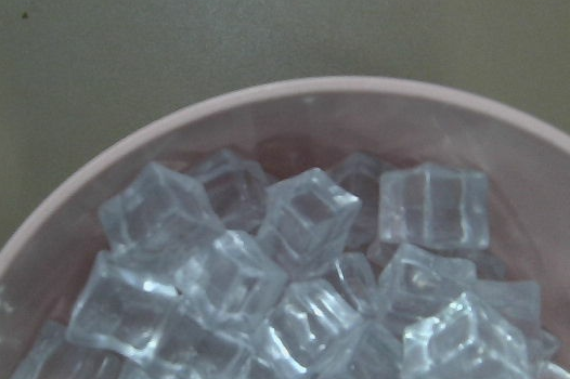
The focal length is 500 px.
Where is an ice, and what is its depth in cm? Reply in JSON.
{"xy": [434, 205], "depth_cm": 14.8}
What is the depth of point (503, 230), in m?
0.163
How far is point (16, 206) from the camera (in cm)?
21.6
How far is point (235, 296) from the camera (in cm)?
14.3
